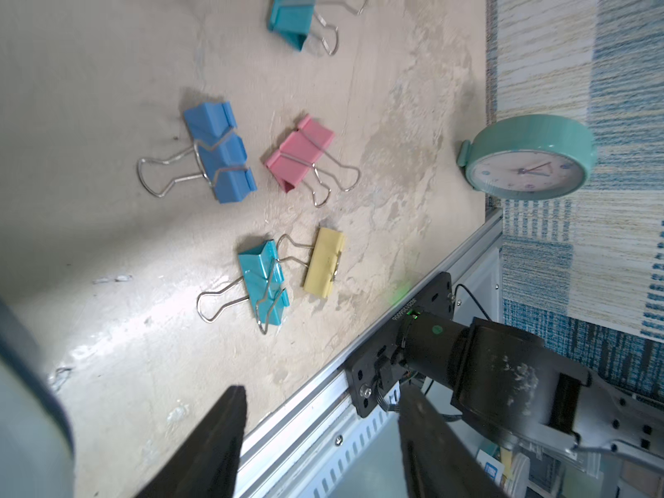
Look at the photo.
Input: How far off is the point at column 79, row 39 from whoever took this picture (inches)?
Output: 4.5 inches.
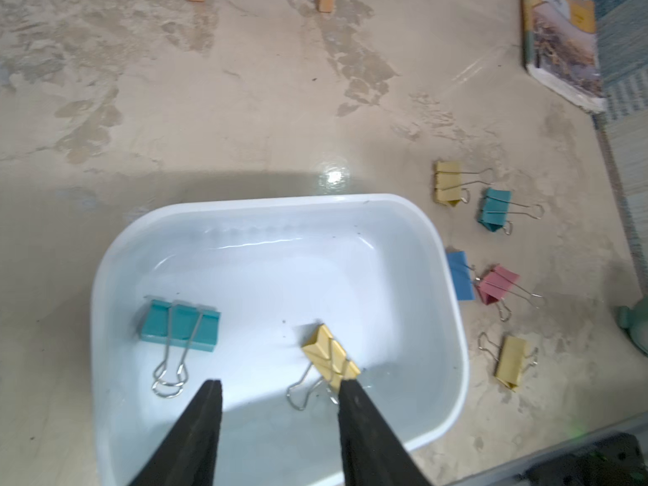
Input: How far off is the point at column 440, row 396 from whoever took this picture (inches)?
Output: 8.9 inches.
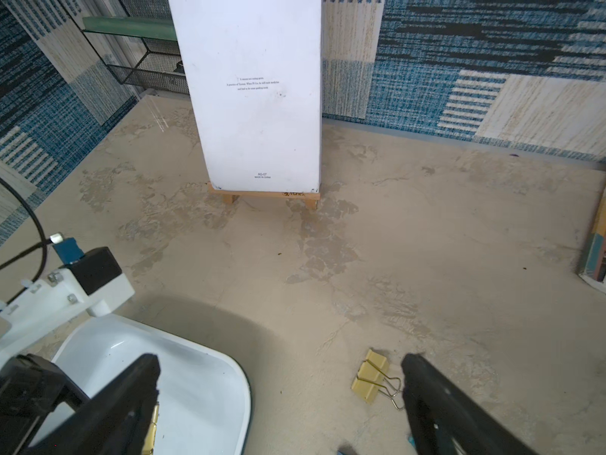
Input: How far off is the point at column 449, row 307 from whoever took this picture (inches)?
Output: 14.6 inches.
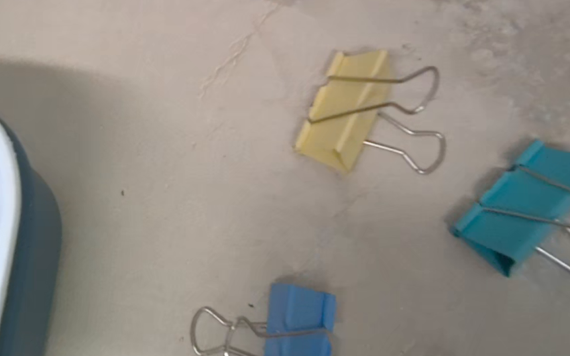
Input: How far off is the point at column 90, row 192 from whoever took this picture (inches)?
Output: 8.6 inches.
